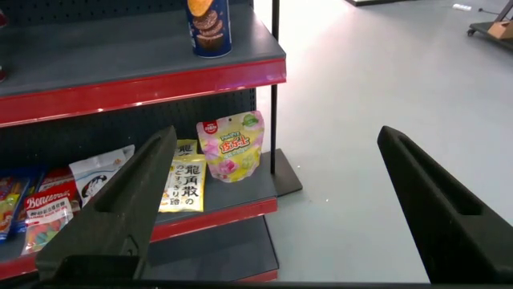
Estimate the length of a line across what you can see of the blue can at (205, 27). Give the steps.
Actual size ≈ 6.1 cm
Edge pixels: (190, 29), (229, 26)
Size in pixels = √((229 - 190)² + (29 - 26)²) = 39 px
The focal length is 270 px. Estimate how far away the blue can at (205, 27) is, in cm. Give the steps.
Distance = focal length · actual size / size in pixels = 270 · 6.1 / 39 = 42.2 cm
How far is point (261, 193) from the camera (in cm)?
76.9
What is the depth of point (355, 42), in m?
2.72
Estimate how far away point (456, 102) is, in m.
2.08
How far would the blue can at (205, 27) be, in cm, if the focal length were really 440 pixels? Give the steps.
Distance = focal length · actual size / size in pixels = 440 · 6.1 / 39 = 68.8 cm
